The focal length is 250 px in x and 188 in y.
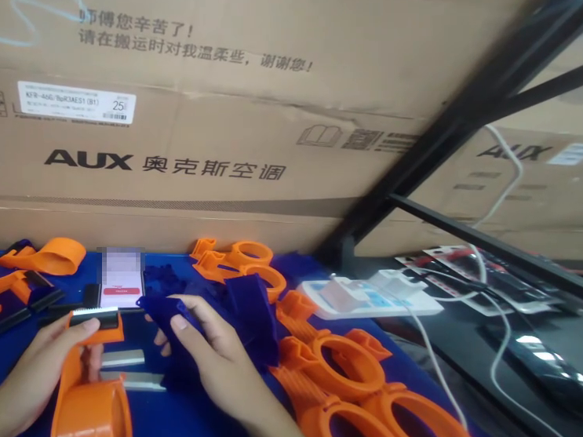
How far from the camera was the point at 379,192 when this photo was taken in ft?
1.973

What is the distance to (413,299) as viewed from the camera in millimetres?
655

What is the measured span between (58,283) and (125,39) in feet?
1.595

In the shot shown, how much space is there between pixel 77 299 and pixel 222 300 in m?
0.239

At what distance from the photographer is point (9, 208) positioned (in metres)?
0.262

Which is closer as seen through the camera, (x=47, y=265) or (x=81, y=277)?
(x=47, y=265)

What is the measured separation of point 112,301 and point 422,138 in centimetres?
60.2

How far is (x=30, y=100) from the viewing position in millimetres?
182

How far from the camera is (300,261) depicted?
70.0 cm

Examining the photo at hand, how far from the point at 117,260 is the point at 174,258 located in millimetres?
117

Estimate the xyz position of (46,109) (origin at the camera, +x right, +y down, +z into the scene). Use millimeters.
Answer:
(-268, -175, 199)

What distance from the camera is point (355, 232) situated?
2.180ft

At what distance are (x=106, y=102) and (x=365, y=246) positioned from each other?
0.693 meters

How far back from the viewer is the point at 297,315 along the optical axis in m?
0.504

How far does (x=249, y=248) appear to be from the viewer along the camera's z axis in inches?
23.04

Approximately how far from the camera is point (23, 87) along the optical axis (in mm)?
168

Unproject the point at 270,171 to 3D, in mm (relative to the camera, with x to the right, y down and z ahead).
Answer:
(-27, -102, 462)

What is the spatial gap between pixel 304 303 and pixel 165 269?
230 millimetres

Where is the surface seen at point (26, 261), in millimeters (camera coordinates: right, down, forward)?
(-407, 116, 294)
